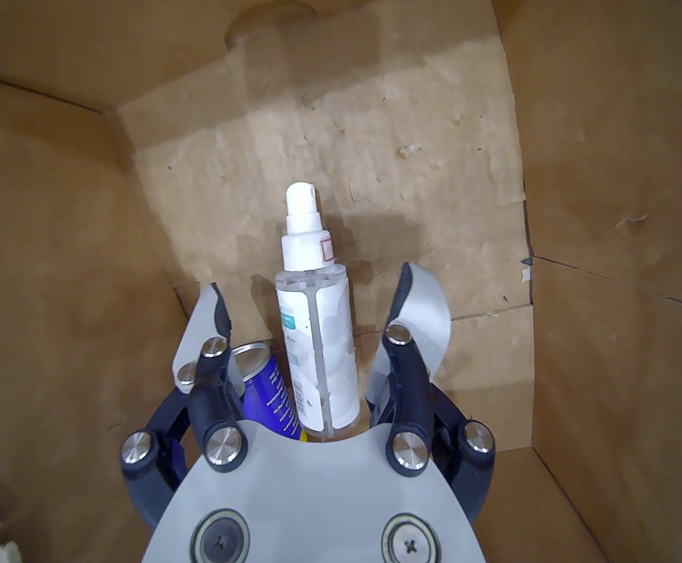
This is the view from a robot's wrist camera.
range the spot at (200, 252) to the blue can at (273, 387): 4.0 inches.
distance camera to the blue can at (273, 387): 6.8 inches.
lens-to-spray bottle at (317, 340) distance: 5.2 inches.
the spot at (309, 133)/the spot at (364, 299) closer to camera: The spot at (309, 133).
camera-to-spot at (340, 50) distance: 5.1 inches.
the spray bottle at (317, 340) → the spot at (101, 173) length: 6.6 inches.
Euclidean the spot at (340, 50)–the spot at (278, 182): 3.0 inches.
